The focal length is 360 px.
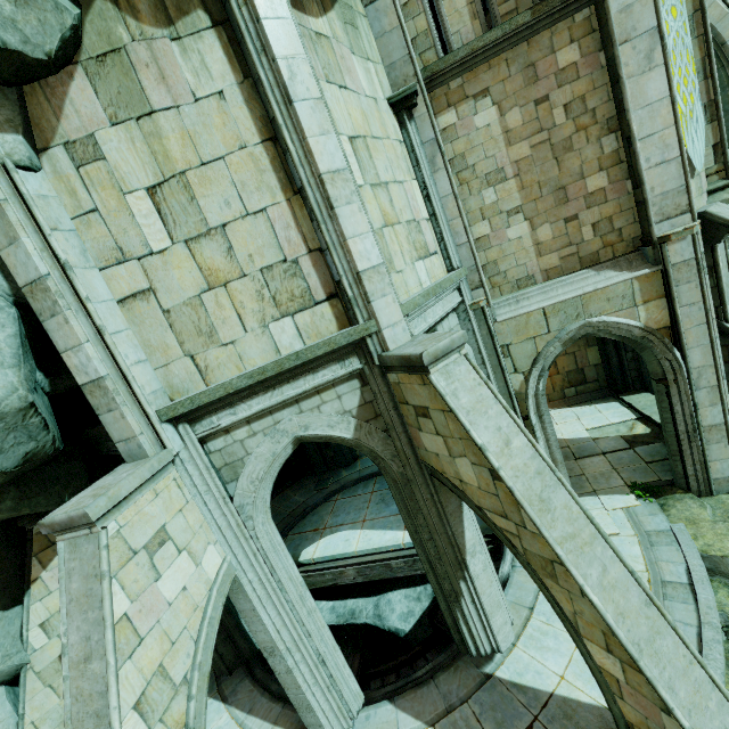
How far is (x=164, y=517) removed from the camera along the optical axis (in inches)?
198

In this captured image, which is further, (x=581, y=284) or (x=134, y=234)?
(x=581, y=284)

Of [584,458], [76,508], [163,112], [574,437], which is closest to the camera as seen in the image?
[76,508]

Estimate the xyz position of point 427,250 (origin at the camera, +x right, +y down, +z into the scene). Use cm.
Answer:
(135, -244, 778)

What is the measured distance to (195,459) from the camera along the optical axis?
5668mm

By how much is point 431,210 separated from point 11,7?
6.71 meters

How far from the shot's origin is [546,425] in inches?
363

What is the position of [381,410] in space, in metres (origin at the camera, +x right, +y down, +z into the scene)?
(0.28, 0.77, 6.09)

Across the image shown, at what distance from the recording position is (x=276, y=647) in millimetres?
6379

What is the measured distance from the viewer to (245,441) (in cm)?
593

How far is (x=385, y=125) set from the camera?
285 inches

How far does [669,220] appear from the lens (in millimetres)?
7395

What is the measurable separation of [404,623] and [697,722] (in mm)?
8368

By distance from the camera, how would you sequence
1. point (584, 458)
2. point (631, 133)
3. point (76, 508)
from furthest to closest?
point (584, 458)
point (631, 133)
point (76, 508)

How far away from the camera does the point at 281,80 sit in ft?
16.0

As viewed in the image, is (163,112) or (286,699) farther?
(286,699)

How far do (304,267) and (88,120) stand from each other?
3.37m

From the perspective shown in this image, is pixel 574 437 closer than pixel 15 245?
No

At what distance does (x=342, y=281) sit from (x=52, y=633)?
9168 millimetres

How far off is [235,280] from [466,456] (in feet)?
14.0

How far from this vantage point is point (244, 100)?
5125mm

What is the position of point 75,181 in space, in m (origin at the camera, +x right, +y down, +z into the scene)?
(-3.93, -2.49, 4.96)

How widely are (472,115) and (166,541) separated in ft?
32.2
